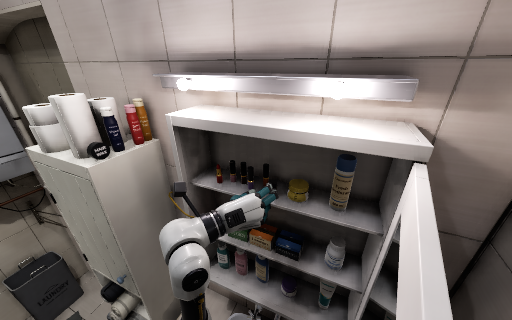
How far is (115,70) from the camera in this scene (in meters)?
0.791

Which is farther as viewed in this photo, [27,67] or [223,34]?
[27,67]

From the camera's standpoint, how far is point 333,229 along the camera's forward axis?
2.175 ft

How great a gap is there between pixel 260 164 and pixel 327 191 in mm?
228

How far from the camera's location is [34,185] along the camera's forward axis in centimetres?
167.2

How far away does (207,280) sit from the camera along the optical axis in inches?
14.45

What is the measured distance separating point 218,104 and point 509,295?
2.755ft

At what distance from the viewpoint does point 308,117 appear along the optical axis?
1.683ft

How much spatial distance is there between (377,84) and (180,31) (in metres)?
0.570

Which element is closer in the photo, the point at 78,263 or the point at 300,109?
the point at 300,109

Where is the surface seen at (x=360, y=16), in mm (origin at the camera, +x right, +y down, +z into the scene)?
(221, -304, 426)

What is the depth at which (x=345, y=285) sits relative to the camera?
0.577m

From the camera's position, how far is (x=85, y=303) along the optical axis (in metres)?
1.886

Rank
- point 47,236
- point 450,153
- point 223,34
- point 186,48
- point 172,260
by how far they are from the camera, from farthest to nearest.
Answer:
1. point 47,236
2. point 186,48
3. point 223,34
4. point 450,153
5. point 172,260

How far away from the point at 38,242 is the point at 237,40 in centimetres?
244.6

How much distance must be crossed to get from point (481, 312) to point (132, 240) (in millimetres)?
1091

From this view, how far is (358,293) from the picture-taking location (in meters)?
0.607

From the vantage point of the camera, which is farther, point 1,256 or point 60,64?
point 1,256

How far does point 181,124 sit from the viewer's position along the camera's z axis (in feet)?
1.787

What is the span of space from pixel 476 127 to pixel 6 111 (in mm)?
2395

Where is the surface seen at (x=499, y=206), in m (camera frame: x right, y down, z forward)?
(0.556, 0.106, 0.459)

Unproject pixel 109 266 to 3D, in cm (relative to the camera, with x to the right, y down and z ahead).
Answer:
(-67.2, 48.9, 92.3)

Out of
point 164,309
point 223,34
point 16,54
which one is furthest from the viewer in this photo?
point 16,54
